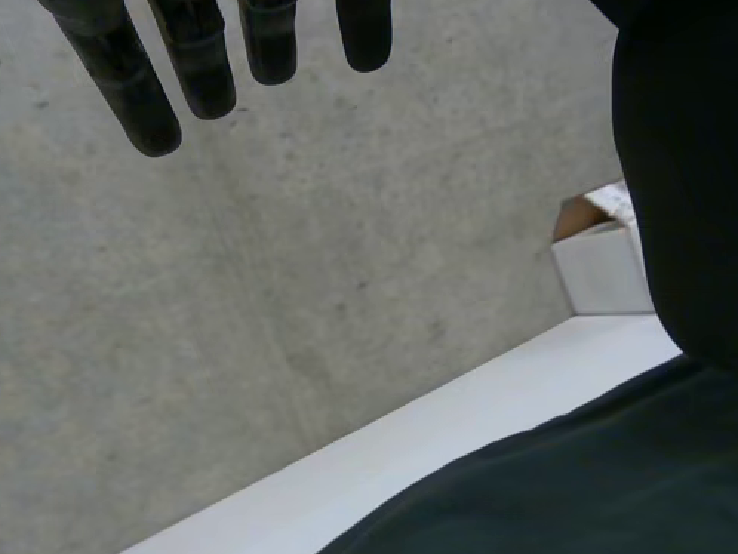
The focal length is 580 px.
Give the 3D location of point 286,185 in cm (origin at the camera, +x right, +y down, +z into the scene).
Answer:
(-10.3, -11.4, 73.4)

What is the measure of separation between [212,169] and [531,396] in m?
0.450

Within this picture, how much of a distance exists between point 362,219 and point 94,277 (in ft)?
1.072

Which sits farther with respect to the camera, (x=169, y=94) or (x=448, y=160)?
(x=448, y=160)

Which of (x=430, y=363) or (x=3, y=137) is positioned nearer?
(x=3, y=137)

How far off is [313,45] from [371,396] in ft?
1.520

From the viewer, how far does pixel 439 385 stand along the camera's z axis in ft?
2.568

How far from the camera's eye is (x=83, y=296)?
2.112ft

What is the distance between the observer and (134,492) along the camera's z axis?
2.114ft

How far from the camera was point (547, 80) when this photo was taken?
2.921ft

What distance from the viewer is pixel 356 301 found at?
2.468ft

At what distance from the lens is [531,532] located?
27.2cm

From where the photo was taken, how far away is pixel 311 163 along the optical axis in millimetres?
748

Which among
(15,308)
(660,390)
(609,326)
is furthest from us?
(609,326)

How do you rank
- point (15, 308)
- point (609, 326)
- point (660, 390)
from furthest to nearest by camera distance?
point (609, 326) → point (15, 308) → point (660, 390)

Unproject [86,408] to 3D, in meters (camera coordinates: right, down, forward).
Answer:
(-0.307, 0.143, 0.635)

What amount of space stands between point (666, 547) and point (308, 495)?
0.397m

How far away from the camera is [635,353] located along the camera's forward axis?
604 millimetres

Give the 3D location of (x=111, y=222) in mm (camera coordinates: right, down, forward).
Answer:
(-289, -61, 660)

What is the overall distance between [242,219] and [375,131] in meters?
0.218

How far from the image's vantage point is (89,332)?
2.110 ft

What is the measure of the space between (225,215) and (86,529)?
379mm
